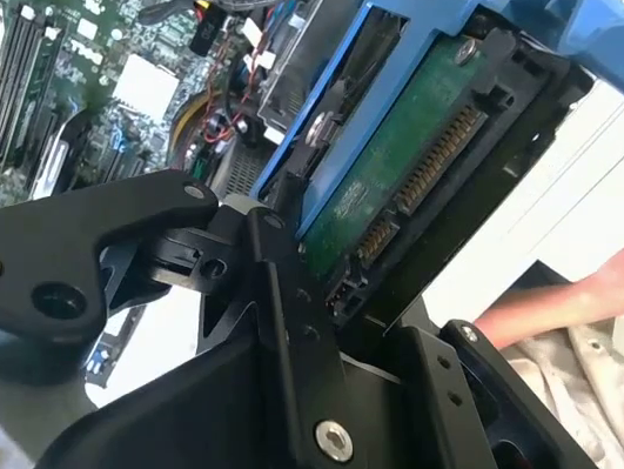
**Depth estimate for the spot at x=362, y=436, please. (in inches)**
2.7in

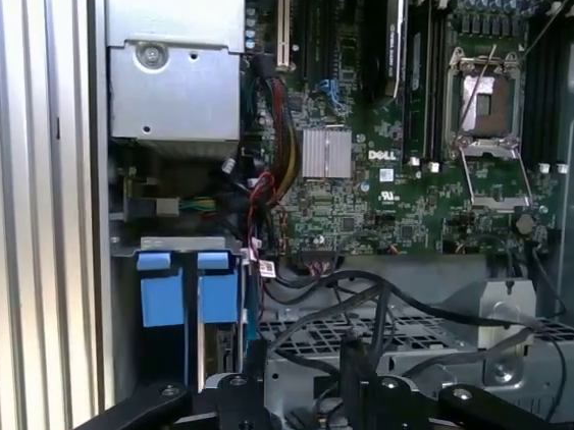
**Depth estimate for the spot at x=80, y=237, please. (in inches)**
13.7in

